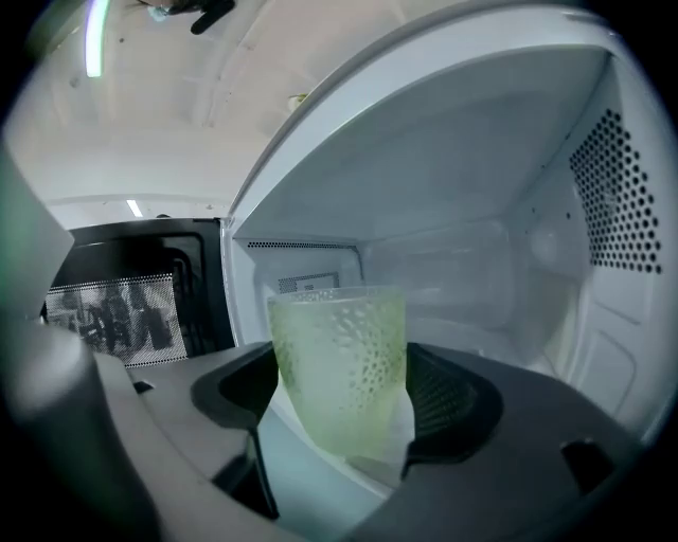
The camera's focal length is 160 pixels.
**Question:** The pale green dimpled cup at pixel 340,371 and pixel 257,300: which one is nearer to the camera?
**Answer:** pale green dimpled cup at pixel 340,371

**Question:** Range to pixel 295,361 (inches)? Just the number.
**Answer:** 2.5

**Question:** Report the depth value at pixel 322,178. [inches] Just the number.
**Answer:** 3.5

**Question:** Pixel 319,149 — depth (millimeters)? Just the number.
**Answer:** 61

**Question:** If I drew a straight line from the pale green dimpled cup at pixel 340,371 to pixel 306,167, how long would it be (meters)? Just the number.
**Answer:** 0.098

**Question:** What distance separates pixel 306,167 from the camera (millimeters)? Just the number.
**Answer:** 74

